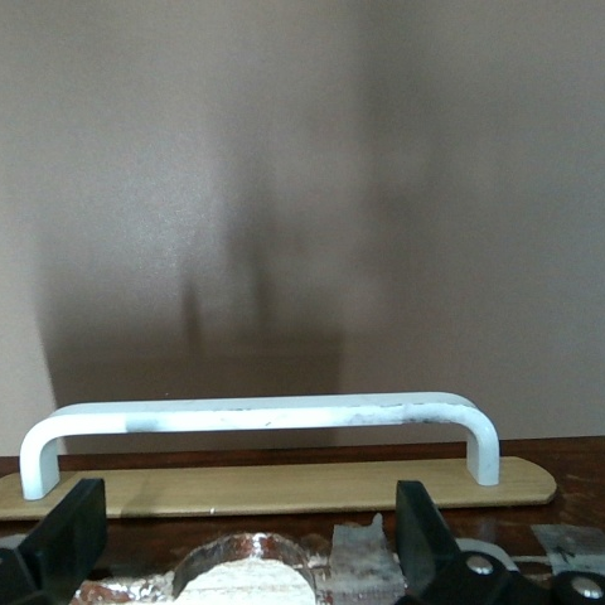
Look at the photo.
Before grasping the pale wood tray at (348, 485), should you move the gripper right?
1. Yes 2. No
1

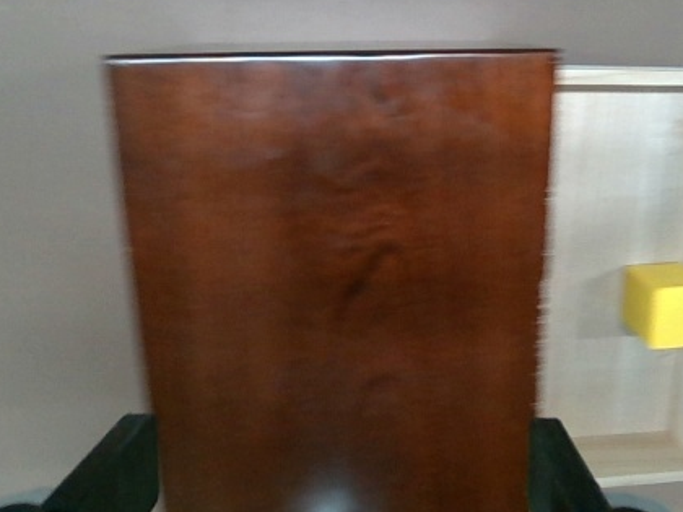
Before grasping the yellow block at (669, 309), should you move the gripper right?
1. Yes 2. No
1

